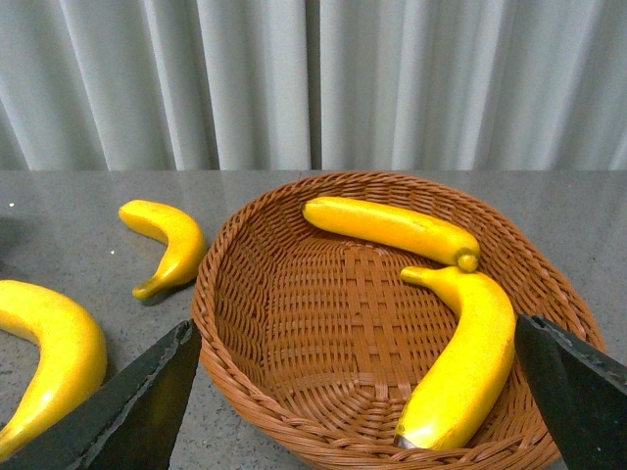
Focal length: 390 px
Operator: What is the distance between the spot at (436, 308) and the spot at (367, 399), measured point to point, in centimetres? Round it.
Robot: 11
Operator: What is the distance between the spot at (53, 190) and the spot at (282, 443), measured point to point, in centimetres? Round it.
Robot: 60
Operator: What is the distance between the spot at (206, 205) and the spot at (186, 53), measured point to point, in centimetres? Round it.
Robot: 25
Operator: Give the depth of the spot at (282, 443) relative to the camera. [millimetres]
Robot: 168
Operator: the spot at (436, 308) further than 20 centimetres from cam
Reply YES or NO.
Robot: YES
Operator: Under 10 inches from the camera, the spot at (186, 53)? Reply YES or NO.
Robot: NO
